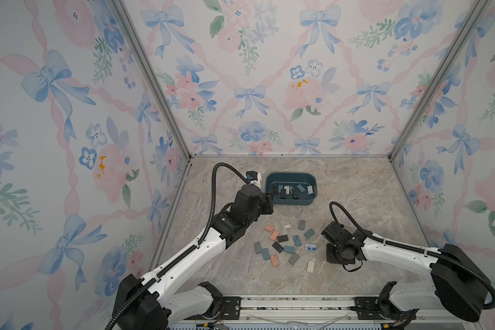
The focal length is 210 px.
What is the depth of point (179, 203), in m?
1.052
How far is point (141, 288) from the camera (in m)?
0.398
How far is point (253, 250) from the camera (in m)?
0.887
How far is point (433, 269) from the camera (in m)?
0.444
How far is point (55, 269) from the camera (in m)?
0.514
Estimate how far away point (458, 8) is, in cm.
74.1
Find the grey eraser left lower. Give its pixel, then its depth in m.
(257, 247), 0.898 m
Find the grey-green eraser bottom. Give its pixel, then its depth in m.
(294, 257), 0.870 m
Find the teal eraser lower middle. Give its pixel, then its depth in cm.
(291, 249), 89.1 cm
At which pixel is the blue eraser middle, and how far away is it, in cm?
(296, 239), 91.5 cm
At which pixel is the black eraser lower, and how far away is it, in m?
(278, 247), 0.893 m
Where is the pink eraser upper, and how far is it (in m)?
(272, 228), 0.945 m
